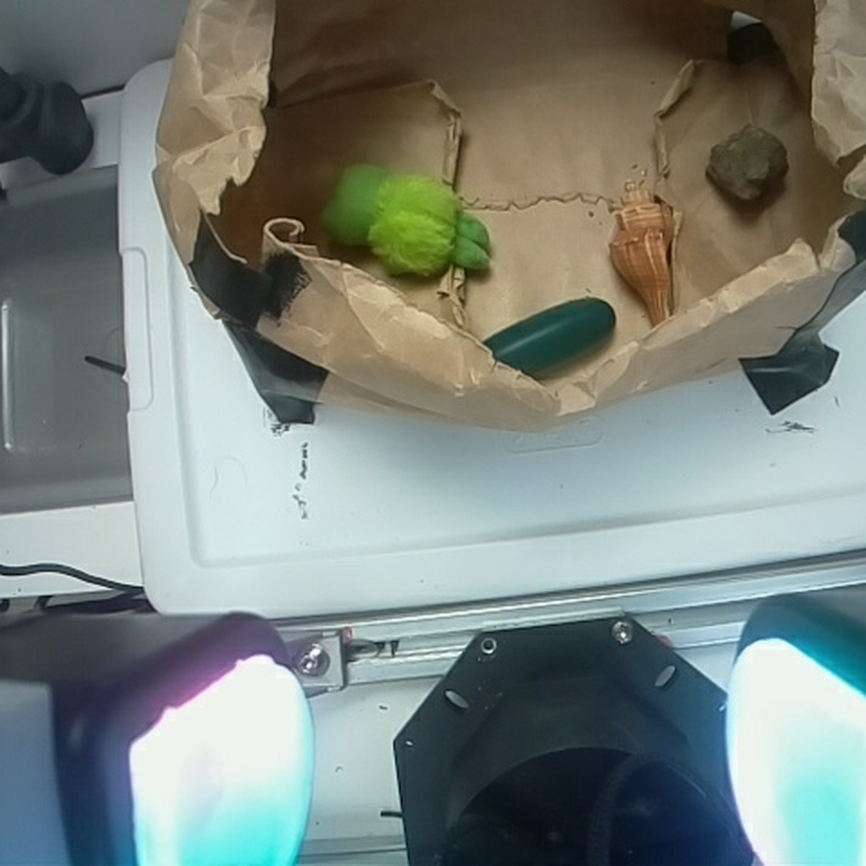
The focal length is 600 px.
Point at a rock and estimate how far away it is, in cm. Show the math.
Position in the image: (746, 166)
Edges: (722, 192), (776, 137)
Apparent size = sqrt((776 - 722)^2 + (192 - 137)^2) = 77 px
Actual size: about 3.4 cm
Depth = focal length * actual size / apparent size = 600 * 3.4 / 77 = 26.5 cm
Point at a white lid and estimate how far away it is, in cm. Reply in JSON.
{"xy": [540, 489], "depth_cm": 28.7}
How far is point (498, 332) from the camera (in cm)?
28.5
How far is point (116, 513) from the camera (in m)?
0.306
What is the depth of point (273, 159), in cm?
30.0
